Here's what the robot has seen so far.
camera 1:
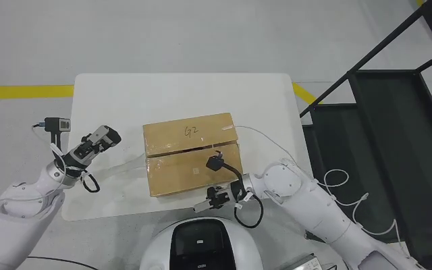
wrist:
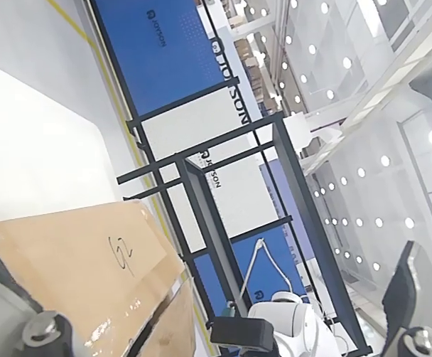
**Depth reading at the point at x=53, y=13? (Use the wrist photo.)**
I'd estimate 2.82 m.

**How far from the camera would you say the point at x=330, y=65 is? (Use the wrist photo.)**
The depth is 5.65 m.

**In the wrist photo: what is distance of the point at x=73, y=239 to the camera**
Looks like 0.26 m.

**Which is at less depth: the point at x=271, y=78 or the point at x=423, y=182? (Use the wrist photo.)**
The point at x=423, y=182 is closer.

